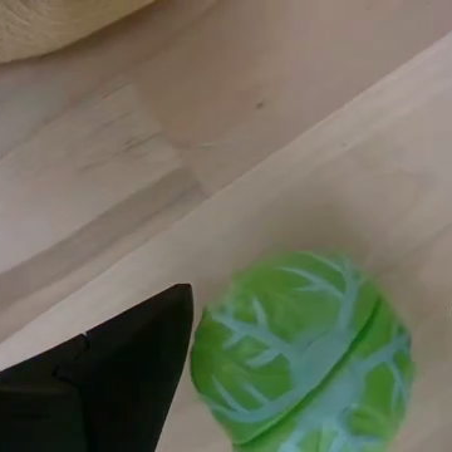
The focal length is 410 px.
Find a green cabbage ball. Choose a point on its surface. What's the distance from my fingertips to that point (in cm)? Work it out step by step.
Where the fingertips would meet: pixel (313, 301), depth ≈ 11.0 cm
Green cabbage ball: pixel (304, 368), depth ≈ 7.8 cm
Forward = object depth - fingertip depth = 7.8 - 11.0 = -3.2 cm
Right of the fingertips ≈ -0.5 cm
Down from the fingertips ≈ 0.7 cm
Total distance = sqrt(forward^2 + right^2 + down^2) = sqrt((-3.2)^2 + (-0.5)^2 + 0.7^2) = 3.3 cm
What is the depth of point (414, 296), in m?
0.113
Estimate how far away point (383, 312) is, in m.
0.087
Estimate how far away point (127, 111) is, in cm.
11.3
